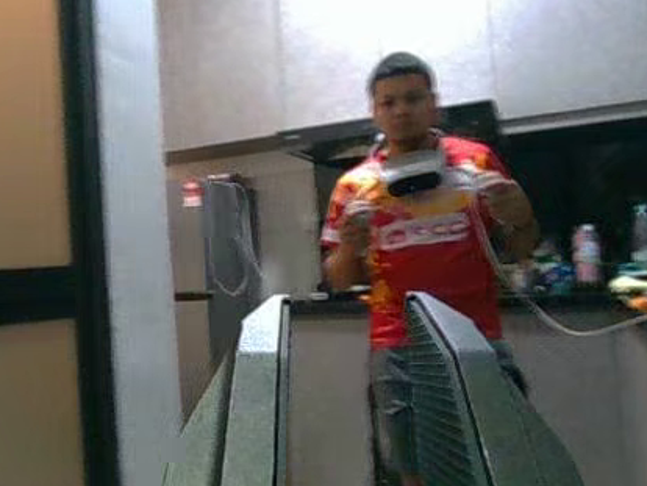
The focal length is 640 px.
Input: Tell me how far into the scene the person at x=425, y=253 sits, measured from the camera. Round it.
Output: Somewhere near 152 cm.
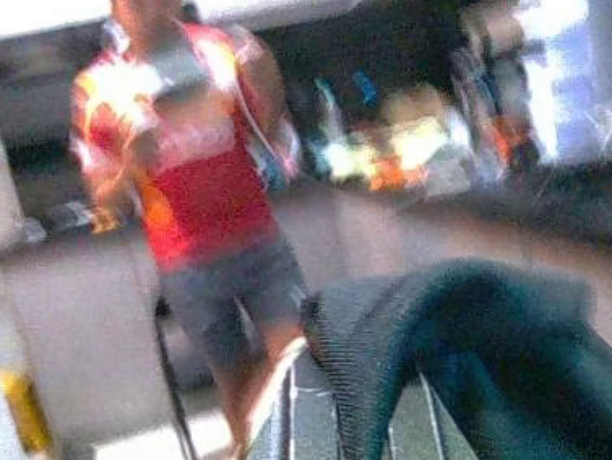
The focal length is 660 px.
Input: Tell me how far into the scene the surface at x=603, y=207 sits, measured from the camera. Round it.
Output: Somewhere near 99 cm.
